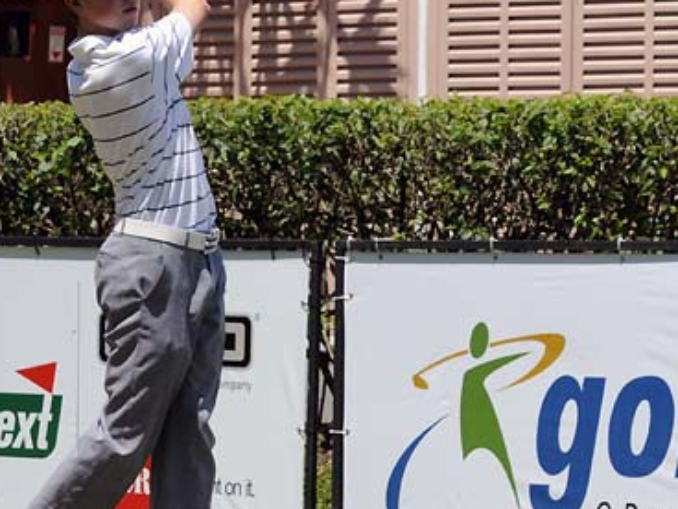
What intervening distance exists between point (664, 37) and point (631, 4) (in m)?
0.31

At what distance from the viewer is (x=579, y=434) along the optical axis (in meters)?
9.11

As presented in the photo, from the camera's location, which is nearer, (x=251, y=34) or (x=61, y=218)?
(x=61, y=218)

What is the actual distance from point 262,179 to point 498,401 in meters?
3.22

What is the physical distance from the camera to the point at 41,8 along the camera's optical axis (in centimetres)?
1896

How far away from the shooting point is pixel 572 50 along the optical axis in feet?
54.7

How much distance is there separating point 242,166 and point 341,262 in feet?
8.99

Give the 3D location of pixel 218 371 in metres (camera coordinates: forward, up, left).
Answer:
(7.15, -0.33, 0.34)

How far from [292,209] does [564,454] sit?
3.33 metres

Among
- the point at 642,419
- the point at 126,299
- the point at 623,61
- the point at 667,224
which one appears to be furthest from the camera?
the point at 623,61

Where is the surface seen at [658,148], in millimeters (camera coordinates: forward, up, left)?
(11636, 489, -1475)

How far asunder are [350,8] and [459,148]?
18.1 ft

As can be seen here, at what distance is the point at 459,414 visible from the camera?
9.28 meters

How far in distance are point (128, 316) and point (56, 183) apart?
18.3 feet

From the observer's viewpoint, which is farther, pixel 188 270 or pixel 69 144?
pixel 69 144

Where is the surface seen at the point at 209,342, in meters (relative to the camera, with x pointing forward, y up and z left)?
(7.07, -0.25, 0.37)

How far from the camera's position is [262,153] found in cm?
1213

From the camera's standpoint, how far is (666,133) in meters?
11.7

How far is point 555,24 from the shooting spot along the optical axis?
1670 cm

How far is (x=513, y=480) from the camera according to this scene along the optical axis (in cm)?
917

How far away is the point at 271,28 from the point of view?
17.5m

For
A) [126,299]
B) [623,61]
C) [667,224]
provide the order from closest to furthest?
1. [126,299]
2. [667,224]
3. [623,61]

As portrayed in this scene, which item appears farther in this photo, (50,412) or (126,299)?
(50,412)
